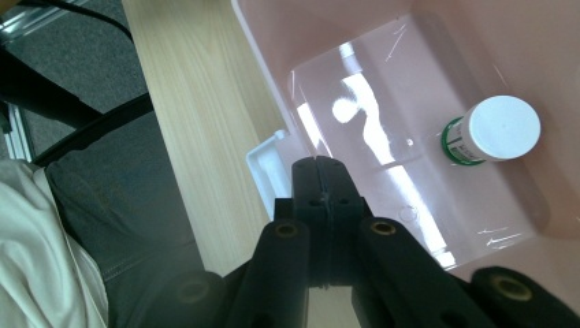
Input: Would you say the green label near (463, 144) lies more than 10 inches from where the camera is? Answer in JSON.
Output: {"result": false}
Input: How far does the camera sit from the spot at (387, 40) (inches)? Round it. Answer in JSON.
Output: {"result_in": 10}
Input: Tell me how far into the scene the spot at (119, 141) sits, measured from the camera. Report lengths in inches. Round it. Answer in JSON.
Output: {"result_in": 15}
Input: What is the depth value of the spot at (44, 174) (inches)? Round it. Answer in JSON.
Output: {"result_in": 14}
